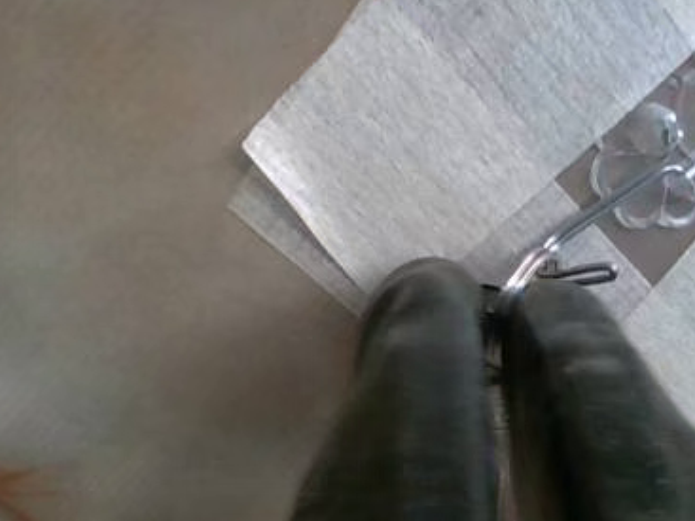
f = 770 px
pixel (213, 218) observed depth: 10.3 centimeters
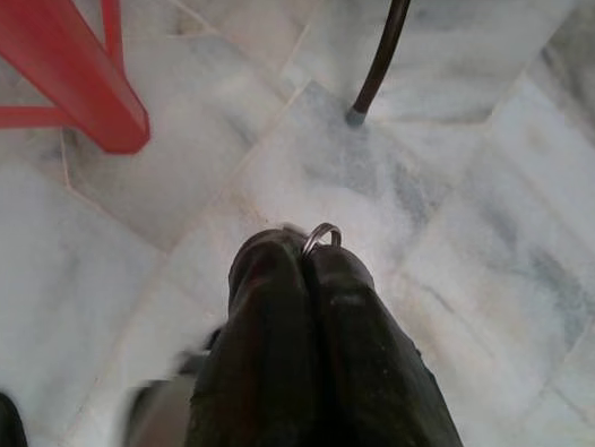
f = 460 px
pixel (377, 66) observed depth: 59.4 centimeters
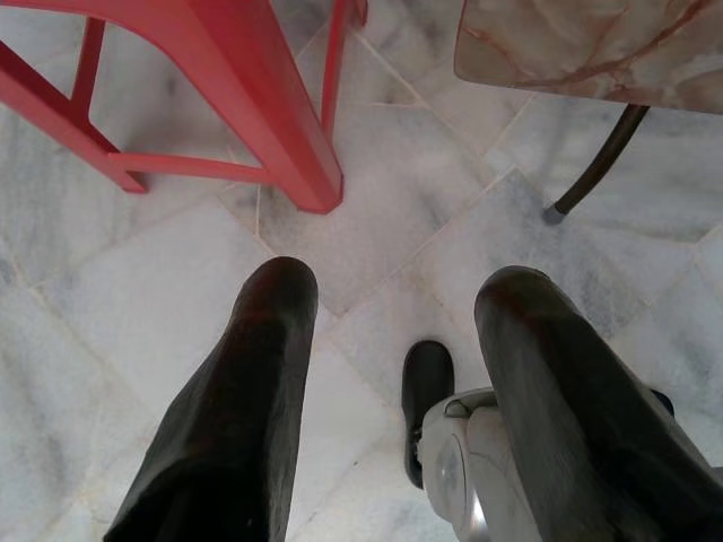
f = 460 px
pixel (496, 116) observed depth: 67.1 centimeters
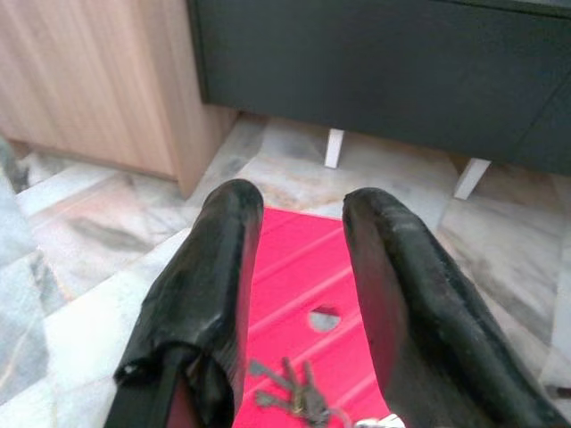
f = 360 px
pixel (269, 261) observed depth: 40.1 centimeters
